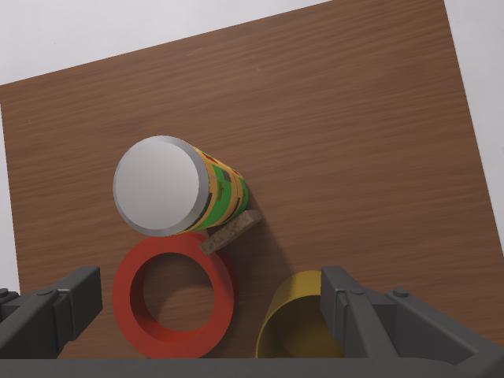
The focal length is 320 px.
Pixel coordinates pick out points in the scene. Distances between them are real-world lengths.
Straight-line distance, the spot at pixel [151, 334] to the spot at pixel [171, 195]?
17 cm

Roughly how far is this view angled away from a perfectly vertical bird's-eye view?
9 deg

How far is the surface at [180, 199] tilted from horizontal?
0 deg

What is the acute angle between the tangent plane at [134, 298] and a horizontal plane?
90 deg

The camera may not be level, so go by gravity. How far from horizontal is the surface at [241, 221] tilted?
0 deg

